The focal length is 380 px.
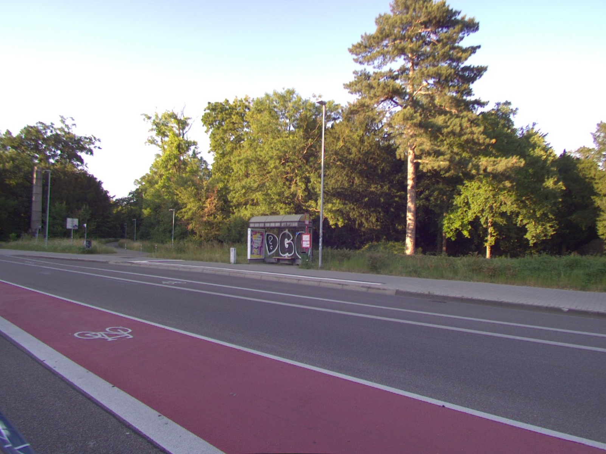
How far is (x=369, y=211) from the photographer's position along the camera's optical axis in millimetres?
44925

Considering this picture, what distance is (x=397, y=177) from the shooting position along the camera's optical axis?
4780 centimetres

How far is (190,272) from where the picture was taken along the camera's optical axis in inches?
742

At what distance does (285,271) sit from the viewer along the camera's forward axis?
1838 centimetres

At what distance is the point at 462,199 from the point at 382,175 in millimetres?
11236

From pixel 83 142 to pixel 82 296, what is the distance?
63825mm

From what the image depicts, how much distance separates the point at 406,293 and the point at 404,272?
17.8ft

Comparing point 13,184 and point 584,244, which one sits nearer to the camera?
point 584,244

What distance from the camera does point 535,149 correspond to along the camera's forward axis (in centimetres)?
4023

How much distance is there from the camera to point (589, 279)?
43.5ft

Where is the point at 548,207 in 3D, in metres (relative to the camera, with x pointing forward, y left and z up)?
(37.07, -23.54, 1.87)

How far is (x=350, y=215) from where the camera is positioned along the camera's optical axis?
44784 millimetres

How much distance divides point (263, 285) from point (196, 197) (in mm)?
29257

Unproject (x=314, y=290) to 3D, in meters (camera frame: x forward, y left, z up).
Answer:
(12.41, -0.38, -2.03)

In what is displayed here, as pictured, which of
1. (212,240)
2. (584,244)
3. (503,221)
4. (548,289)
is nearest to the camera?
(548,289)

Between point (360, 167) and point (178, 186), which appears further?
point (360, 167)

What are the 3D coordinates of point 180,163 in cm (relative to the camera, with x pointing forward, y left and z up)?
(5476, 1797, 903)

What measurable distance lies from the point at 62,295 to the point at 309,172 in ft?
89.8

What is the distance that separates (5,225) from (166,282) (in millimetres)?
54754

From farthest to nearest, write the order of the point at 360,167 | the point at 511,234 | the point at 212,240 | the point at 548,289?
1. the point at 511,234
2. the point at 360,167
3. the point at 212,240
4. the point at 548,289

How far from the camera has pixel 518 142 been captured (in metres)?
38.9

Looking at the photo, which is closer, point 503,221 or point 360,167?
point 503,221

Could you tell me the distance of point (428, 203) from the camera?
4906 cm
